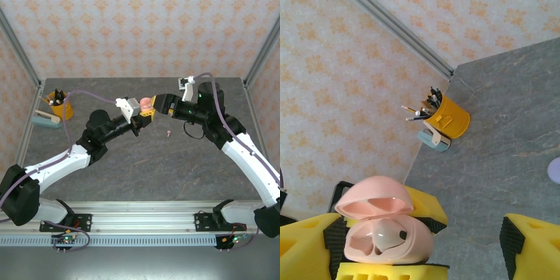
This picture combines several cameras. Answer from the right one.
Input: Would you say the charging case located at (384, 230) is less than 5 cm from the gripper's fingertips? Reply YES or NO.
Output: YES
